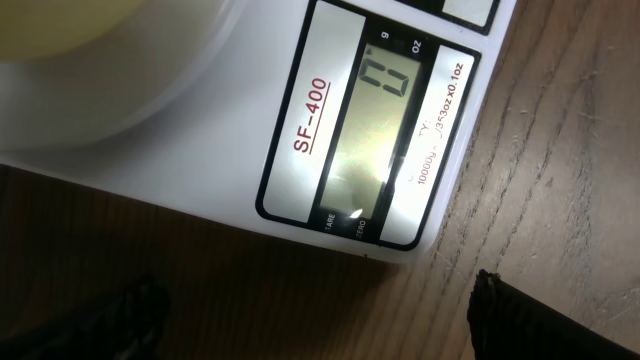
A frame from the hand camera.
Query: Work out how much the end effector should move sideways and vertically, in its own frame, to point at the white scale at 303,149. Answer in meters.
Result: 0.005 meters left and 0.037 meters up
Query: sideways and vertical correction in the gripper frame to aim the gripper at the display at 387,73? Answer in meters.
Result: 0.021 meters right and 0.058 meters up
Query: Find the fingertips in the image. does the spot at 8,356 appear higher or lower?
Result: lower
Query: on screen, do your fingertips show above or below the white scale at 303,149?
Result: below
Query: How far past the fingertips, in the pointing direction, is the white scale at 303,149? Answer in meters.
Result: 0.023 meters
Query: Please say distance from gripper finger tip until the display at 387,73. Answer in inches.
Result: 2.8 inches
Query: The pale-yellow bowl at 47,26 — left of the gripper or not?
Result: yep
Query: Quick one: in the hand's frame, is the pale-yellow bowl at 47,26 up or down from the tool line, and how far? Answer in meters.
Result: 0.071 meters up
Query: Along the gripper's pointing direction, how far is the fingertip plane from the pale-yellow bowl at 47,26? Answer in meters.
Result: 0.013 meters
